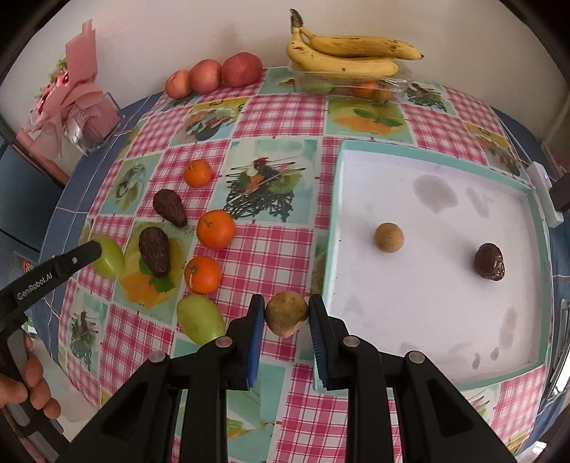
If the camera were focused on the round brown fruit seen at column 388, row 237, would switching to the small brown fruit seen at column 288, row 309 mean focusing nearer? yes
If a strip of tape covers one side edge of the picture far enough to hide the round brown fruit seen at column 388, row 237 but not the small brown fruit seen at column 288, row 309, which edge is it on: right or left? right
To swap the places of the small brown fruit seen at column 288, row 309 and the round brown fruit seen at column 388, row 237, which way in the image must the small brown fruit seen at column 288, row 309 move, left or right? right
